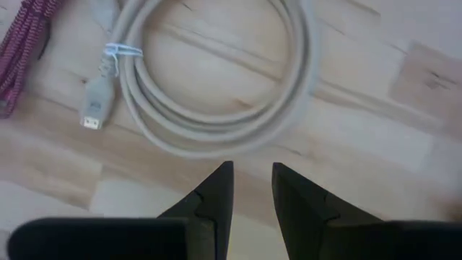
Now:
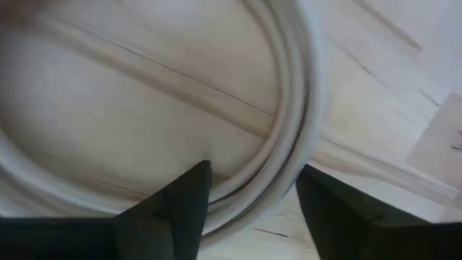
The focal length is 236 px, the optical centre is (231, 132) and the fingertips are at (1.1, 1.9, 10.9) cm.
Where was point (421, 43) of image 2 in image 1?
[380, 13]
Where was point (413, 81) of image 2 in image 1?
[380, 37]
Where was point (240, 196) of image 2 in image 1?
[257, 118]
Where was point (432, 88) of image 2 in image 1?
[396, 41]
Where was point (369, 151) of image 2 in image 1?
[356, 88]
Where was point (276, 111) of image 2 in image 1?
[286, 65]
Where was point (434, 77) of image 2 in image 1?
[396, 34]
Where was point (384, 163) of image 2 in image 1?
[369, 97]
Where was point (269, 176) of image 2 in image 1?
[279, 105]
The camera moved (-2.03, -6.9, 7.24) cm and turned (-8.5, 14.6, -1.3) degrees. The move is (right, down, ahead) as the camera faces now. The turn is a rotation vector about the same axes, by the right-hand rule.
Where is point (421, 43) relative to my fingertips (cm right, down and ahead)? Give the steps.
Match in image 1: (380, 13)
Lens distortion: small
Corrected for the turn = (380, 13) rotated by (8.5, -14.6, 1.3) degrees = (317, -14)
Shift in x = 317 − 421 = -104 px
Pixels from centre = 317 − 231 = 86 px
Depth = (focal length × move right − pixels from centre × move ahead) ÷ shift = (236 × (-2.03) − 86 × 7.24) ÷ (-104) = (-479.08 − 622.64) ÷ (-104) = -1101.72 ÷ (-104) = 10.6 cm
Right of the camera ≈ 8.7 cm
Down from the camera ≈ -4.0 cm
From the fingertips = (right, down, depth) − fingertips = (8.7, -4.0, 10.6) − (1.1, 1.9, 10.9) = (7.6, -5.9, -0.3) cm
Between the fingers? no
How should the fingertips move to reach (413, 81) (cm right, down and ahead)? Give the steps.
Match in image 1: (380, 37)
Lens distortion: small
Corrected for the turn = (380, 37) rotated by (8.5, -14.6, 1.3) degrees = (315, 11)
Shift in x = 315 − 413 = -98 px
Pixels from centre = 315 − 231 = 84 px
Depth = (focal length × move right − pixels from centre × move ahead) ÷ shift = (236 × (-2.03) − 84 × 7.24) ÷ (-98) = (-479.08 − 608.16) ÷ (-98) = -1087.24 ÷ (-98) = 11.1 cm
Right of the camera = (x − centre x) × depth ÷ focal length = (413 − 231) × 11.1 ÷ 236 = 8.6 cm
Down from the camera = (y − centre y) × depth ÷ focal length = (81 − 132) × 11.1 ÷ 236 = -2.4 cm
From the fingertips = (right, down, depth) − fingertips = (8.6, -2.4, 11.1) − (1.1, 1.9, 10.9) = (7.5, -4.3, 0.2) cm
Between the fingers? no
